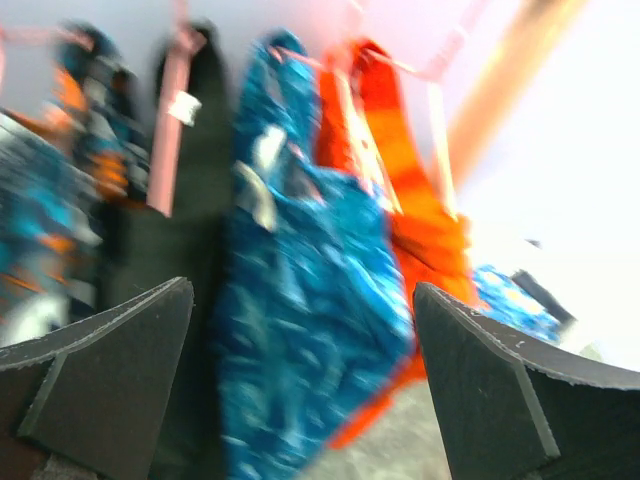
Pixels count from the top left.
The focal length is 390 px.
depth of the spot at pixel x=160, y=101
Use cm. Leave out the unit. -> 38.7
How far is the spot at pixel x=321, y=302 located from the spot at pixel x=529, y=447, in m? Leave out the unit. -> 0.309
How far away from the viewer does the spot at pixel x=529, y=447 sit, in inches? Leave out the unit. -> 2.7
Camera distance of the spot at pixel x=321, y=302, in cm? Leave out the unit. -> 37.5
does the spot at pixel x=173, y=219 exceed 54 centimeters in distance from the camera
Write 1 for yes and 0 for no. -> 0
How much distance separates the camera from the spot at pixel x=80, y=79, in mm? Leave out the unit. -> 378
